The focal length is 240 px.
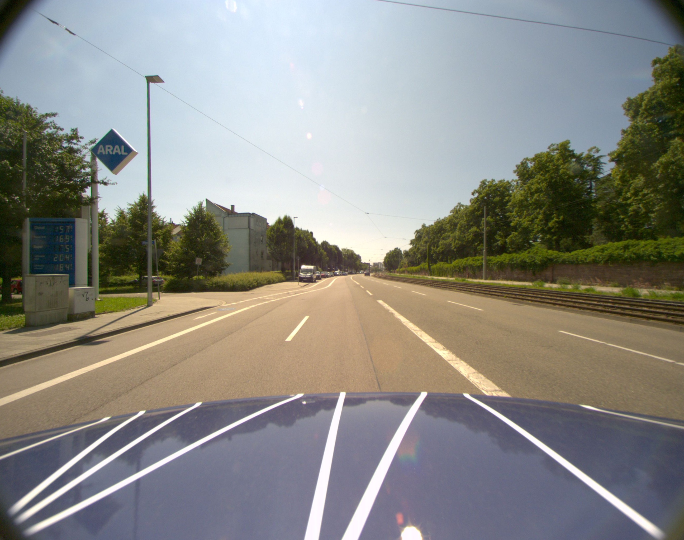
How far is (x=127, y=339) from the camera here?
641 centimetres

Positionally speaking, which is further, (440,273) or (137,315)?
(440,273)

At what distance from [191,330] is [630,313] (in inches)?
617

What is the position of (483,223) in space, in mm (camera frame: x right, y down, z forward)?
(21103, -7300, 36117)

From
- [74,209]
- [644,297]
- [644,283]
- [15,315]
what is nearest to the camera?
[15,315]

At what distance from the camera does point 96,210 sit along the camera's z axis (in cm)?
1130

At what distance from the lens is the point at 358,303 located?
11956 millimetres

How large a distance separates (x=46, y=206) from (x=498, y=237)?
1951 inches

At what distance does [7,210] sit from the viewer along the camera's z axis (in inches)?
337

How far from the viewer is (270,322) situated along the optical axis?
8.09 m

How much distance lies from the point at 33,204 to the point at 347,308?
13193 mm

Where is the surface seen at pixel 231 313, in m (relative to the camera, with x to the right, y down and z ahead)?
(-4.69, 1.72, 10.05)

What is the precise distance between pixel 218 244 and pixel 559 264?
3296 centimetres

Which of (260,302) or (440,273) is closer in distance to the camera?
(260,302)

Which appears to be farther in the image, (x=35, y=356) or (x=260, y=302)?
(x=260, y=302)

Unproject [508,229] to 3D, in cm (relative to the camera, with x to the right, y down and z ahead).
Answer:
(2708, -707, 3934)

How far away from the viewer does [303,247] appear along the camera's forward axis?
4365cm

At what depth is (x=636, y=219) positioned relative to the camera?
20.0 metres

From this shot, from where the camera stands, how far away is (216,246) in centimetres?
2421

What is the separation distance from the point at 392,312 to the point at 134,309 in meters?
10.7

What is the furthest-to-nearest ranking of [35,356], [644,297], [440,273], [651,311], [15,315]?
[440,273] > [644,297] > [651,311] > [15,315] > [35,356]

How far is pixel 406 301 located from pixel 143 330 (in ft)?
35.0

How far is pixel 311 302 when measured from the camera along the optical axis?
12.9 metres
